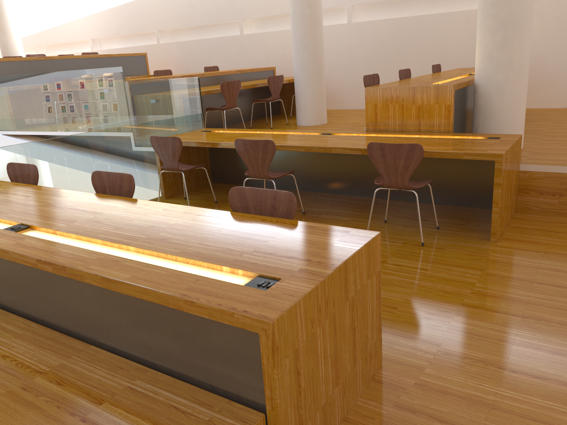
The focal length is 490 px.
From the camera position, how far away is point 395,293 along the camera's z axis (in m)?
2.70

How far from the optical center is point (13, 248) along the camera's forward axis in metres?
2.01

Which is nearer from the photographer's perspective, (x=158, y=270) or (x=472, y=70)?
(x=158, y=270)

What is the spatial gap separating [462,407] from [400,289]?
970 millimetres

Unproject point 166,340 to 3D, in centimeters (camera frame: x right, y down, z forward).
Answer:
(-38, 42, 161)

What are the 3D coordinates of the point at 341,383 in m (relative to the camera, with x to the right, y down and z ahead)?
(0.21, 0.61, 1.74)

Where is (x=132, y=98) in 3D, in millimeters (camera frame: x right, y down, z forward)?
(-1780, -1349, 5791)

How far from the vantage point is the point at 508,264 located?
296 centimetres

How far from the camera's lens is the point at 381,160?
130 inches

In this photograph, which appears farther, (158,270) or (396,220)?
(396,220)

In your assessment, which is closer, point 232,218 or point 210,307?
point 210,307

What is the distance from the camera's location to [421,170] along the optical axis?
418cm

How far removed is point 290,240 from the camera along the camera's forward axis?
6.16 feet

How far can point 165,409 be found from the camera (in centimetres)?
147

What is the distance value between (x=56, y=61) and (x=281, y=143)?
18.8 ft

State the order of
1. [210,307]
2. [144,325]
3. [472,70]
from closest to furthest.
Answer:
[210,307]
[144,325]
[472,70]

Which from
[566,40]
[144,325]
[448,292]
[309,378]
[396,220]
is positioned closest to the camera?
[309,378]

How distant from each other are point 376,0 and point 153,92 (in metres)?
4.04

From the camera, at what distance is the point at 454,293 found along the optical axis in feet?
8.70

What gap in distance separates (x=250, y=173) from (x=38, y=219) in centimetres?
184

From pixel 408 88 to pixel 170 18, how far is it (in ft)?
24.0

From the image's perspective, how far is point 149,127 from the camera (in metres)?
4.84

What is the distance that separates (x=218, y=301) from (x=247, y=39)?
8416 mm
